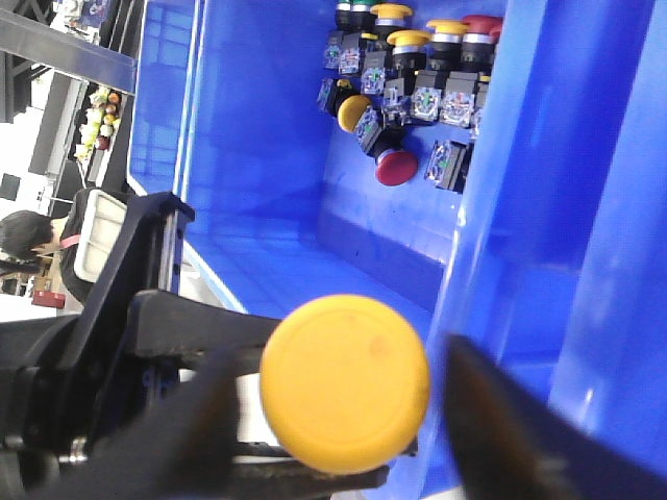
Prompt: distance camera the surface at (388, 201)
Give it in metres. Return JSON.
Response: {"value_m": 0.463}

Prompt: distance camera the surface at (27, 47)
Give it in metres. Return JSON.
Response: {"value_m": 0.795}

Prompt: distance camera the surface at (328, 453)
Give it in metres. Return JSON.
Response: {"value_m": 0.095}

